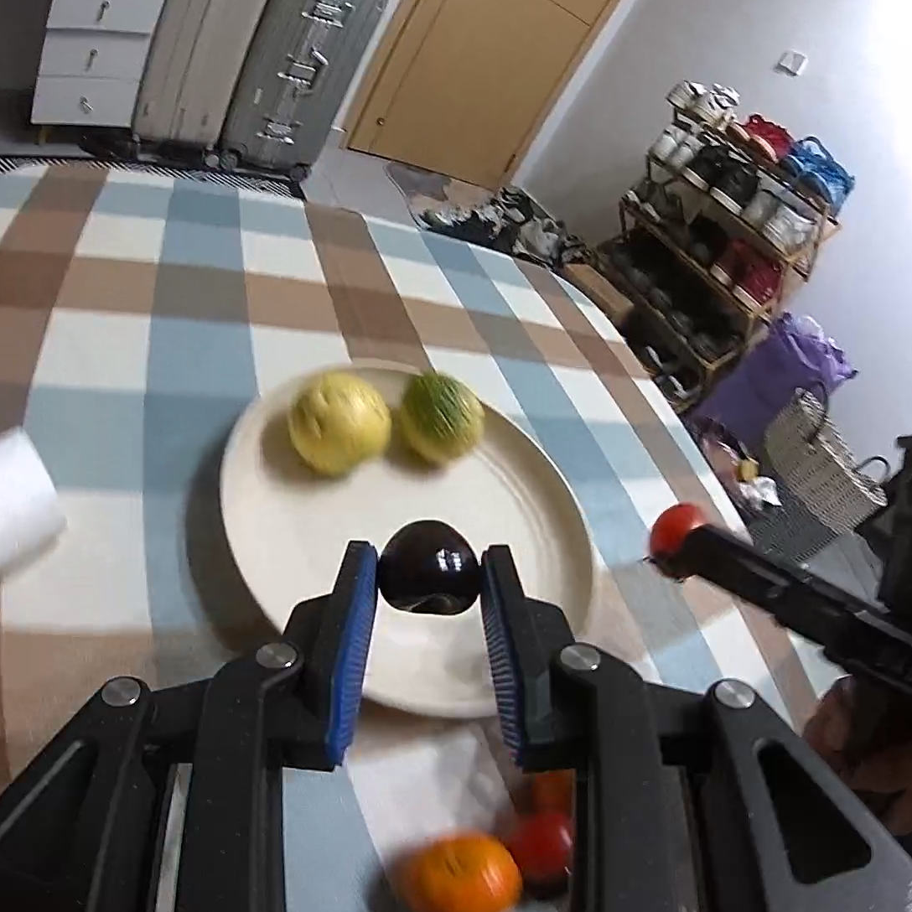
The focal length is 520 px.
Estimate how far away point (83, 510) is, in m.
0.200
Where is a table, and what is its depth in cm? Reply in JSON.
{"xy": [106, 334], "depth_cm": 27.3}
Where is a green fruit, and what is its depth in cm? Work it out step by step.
Pixel: (442, 417)
Opposite edges: (403, 392), (476, 446)
Apparent span = √((476 − 403)² + (446 − 392)²) = 91 px
Real span ≈ 5.3 cm
Depth = focal length × real span / apparent span = 520 × 5.3 / 91 = 30.3 cm
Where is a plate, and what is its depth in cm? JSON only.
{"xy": [509, 502], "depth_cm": 32.4}
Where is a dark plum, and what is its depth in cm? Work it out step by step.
Pixel: (428, 577)
Opposite edges: (429, 520), (429, 614)
Apparent span = 614 − 520 = 94 px
Real span ≈ 2.5 cm
Depth = focal length × real span / apparent span = 520 × 2.5 / 94 = 13.8 cm
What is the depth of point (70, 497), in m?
0.200
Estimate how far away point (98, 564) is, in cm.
18.8
